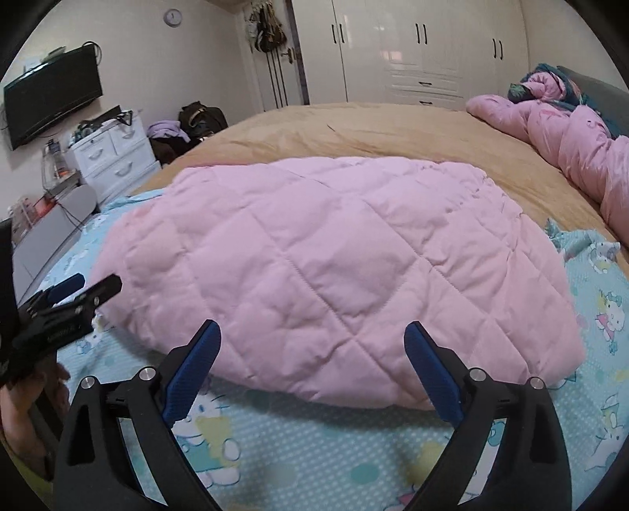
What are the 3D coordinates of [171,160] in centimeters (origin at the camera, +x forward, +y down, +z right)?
(137.1, -68.6, -98.3)

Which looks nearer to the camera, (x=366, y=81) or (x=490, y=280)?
(x=490, y=280)

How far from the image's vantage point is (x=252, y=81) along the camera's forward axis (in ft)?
8.31

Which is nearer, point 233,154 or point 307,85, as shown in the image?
point 233,154

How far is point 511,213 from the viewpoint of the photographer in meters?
0.20

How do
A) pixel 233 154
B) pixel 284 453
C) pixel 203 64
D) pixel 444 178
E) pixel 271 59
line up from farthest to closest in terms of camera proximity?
pixel 271 59, pixel 203 64, pixel 233 154, pixel 444 178, pixel 284 453

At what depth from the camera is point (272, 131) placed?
2.873ft

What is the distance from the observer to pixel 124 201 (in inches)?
22.19

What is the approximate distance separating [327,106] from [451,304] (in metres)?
1.44

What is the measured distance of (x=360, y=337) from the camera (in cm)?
14.8

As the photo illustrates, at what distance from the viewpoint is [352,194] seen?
0.703 feet

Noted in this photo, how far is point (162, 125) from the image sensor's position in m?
1.33

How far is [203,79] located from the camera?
1.85m

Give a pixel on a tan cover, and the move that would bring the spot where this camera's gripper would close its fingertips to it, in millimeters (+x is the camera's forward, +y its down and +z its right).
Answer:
(393, 126), offset (636, -529, 300)

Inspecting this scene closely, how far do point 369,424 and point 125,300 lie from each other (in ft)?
0.87

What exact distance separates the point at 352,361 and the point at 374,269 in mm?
67

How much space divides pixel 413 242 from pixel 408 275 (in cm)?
2.9

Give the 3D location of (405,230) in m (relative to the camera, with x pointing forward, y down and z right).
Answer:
(0.185, -0.023, 0.075)

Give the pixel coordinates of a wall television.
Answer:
(51, 98)
